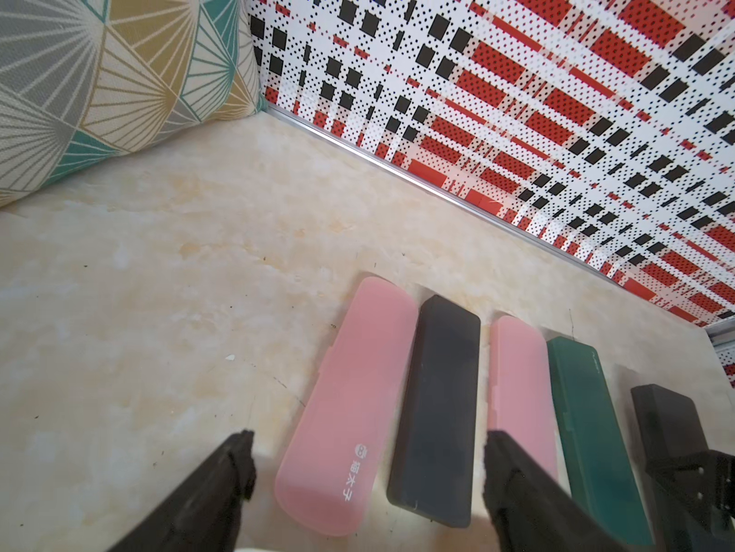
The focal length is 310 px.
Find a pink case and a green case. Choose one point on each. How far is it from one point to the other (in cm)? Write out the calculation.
Pink case: at (330, 464), depth ~ 25.4 cm
Green case: at (605, 493), depth ~ 31.6 cm
Gap across the image ~ 28.2 cm
Depth gap = 31.6 - 25.4 = 6.2 cm
Total distance = sqrt(gap across the image**2 + depth gap**2) = sqrt(28.2**2 + 6.2**2) = 28.9 cm
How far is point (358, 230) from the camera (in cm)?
39.3
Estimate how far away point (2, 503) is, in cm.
18.6
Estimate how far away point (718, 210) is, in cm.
47.0
